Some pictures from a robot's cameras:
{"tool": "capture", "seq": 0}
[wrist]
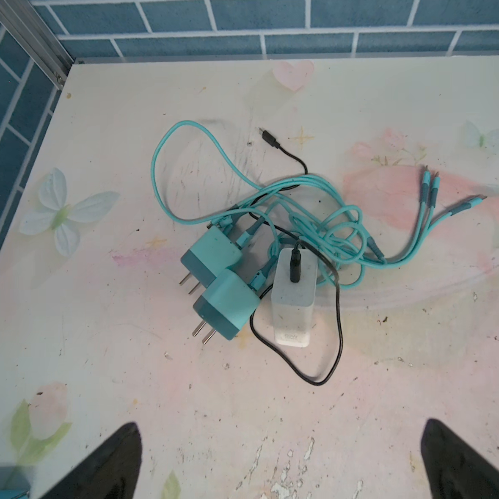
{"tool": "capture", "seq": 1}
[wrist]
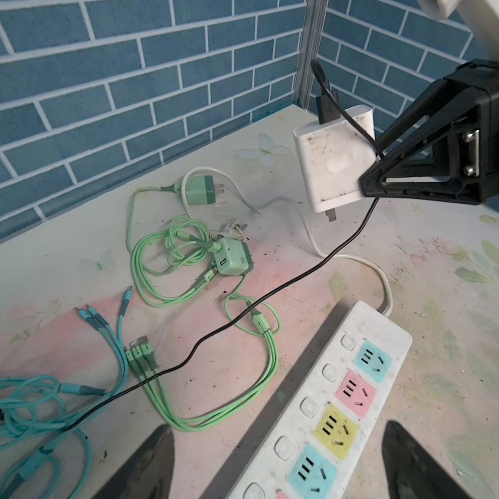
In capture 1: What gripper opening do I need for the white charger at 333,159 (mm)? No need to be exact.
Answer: About 53 mm across.
